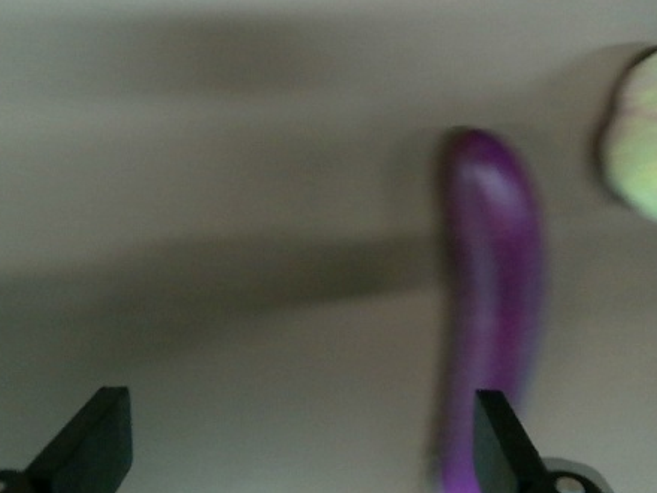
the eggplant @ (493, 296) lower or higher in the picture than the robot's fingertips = higher
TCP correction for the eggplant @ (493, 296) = right: 3 inches, up: 0 inches
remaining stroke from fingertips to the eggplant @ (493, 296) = 3 inches
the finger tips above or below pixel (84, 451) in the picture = above
